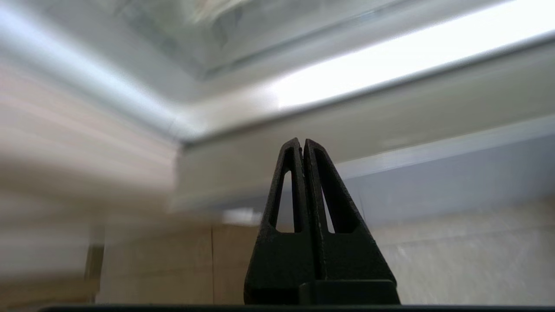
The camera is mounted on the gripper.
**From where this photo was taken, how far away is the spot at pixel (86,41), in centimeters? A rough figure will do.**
~19cm

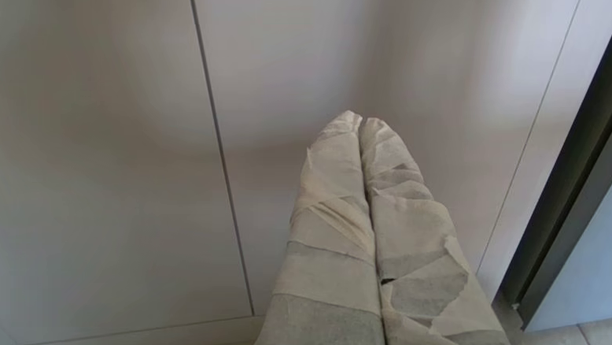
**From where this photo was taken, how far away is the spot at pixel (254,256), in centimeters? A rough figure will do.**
~89cm

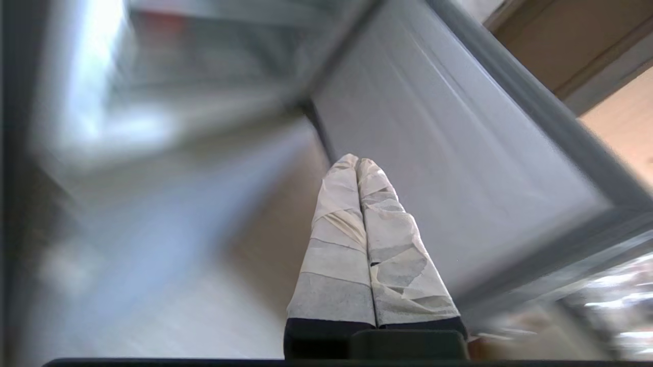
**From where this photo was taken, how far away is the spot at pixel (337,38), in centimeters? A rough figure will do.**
~65cm

